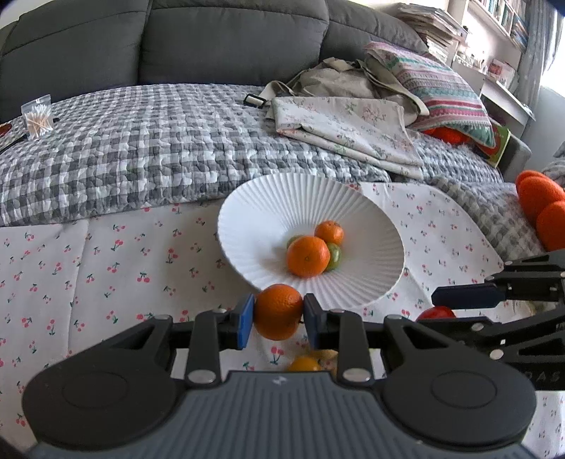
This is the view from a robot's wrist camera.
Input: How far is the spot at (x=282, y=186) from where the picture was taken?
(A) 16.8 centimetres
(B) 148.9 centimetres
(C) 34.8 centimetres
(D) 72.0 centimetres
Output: C
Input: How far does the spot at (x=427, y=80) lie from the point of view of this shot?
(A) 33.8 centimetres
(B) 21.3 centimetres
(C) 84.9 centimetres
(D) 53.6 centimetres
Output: D
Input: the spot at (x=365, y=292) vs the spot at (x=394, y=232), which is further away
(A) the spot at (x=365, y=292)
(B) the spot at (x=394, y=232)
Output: B
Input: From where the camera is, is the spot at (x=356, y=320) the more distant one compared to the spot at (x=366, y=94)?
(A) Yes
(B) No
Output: B
